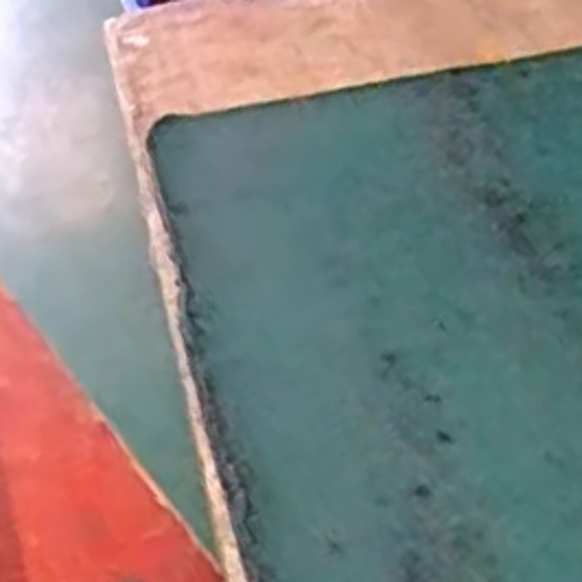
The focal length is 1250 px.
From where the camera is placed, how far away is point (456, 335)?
478 mm

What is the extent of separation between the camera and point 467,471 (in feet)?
1.405

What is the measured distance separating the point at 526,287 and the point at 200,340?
12.8 cm

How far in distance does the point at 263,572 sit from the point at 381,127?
0.249 metres

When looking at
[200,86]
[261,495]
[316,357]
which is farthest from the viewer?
[200,86]

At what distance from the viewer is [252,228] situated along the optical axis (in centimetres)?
52.3

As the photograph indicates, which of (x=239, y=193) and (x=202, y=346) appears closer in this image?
(x=202, y=346)

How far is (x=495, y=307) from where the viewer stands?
49.0 centimetres

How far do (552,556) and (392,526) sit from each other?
4.9cm

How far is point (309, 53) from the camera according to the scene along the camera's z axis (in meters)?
0.630

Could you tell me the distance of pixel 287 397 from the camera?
454 millimetres

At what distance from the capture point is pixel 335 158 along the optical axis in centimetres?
56.0

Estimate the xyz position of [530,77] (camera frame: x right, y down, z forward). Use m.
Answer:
(0.113, -0.101, 0.603)

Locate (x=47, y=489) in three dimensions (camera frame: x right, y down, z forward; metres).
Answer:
(-0.093, 0.075, 0.478)

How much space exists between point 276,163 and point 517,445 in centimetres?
18.1

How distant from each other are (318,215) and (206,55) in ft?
0.482

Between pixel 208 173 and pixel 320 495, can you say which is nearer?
pixel 320 495

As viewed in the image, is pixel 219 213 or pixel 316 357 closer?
pixel 316 357

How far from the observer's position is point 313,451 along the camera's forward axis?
1.423 feet

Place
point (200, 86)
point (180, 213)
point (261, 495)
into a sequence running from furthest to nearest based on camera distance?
point (200, 86)
point (180, 213)
point (261, 495)

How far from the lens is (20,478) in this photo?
480mm

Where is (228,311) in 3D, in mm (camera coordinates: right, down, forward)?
(-24, 8, 489)

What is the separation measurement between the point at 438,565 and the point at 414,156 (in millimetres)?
215
